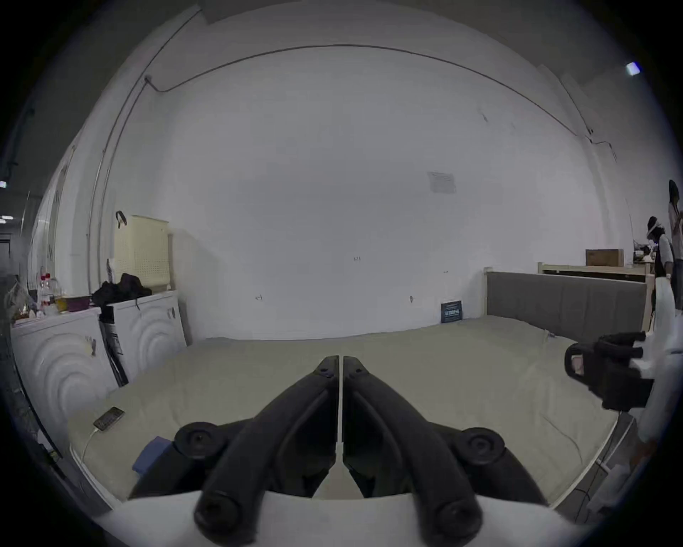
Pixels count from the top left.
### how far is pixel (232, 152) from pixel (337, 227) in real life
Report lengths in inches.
38.5 inches

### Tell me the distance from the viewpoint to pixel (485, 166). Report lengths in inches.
49.6 inches

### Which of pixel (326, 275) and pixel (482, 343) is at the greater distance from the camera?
pixel (326, 275)

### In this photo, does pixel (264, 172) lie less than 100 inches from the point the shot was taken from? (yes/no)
yes

